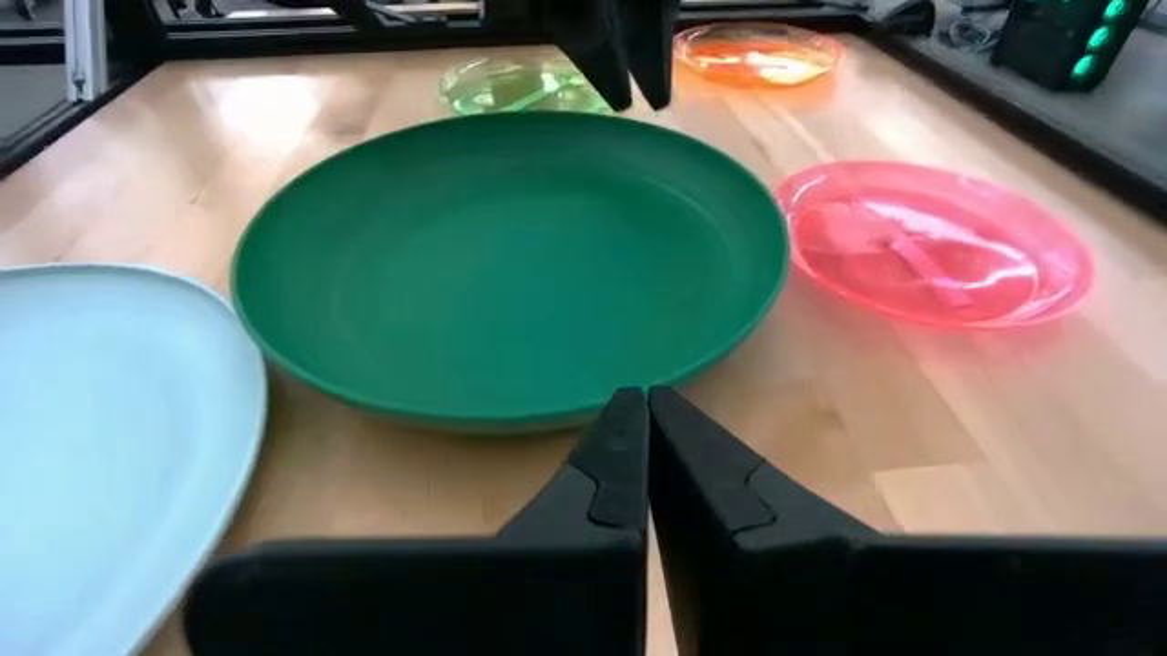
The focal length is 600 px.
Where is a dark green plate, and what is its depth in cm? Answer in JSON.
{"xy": [513, 263], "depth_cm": 29.9}
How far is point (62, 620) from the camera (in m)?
0.172
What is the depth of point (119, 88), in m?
0.513
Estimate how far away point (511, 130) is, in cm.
35.6
